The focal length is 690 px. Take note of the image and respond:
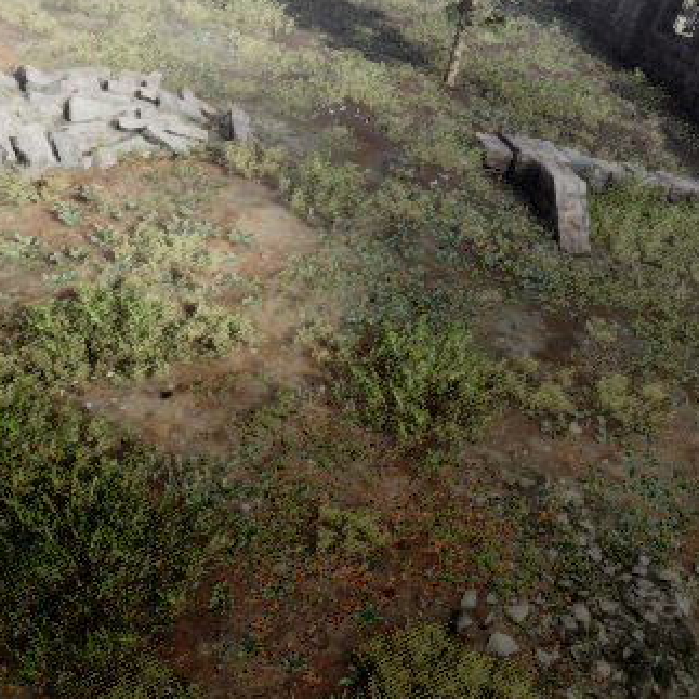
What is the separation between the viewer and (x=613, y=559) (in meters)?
6.80

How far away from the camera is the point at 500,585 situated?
20.6ft

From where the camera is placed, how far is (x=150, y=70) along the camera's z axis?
46.0ft

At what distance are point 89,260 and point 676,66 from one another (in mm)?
20601

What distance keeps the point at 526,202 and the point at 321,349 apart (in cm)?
647

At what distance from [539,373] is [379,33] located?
13669 mm

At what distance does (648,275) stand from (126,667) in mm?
10223

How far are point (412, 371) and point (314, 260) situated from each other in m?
2.78

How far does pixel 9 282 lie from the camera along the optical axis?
8.79m

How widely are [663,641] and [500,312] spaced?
552 cm

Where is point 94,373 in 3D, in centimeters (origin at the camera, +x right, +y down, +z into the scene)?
(-242, 25, 735)

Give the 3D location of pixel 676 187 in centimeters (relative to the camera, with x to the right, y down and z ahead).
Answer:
(744, -370, 1483)

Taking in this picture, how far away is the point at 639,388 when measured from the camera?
30.1 ft

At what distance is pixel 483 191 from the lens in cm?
1299

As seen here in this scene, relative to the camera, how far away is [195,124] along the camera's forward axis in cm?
1279

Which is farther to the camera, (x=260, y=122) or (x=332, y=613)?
(x=260, y=122)

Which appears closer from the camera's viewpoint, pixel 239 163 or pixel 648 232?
pixel 239 163

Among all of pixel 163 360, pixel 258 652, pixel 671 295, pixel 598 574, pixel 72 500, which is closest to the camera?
pixel 258 652

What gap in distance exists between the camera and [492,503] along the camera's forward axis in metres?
7.25

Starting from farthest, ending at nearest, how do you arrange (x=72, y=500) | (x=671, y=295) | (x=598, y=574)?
(x=671, y=295), (x=598, y=574), (x=72, y=500)

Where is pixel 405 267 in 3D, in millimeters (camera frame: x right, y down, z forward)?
(916, -1236, 10573)

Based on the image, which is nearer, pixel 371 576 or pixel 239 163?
pixel 371 576

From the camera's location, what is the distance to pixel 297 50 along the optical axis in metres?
17.4
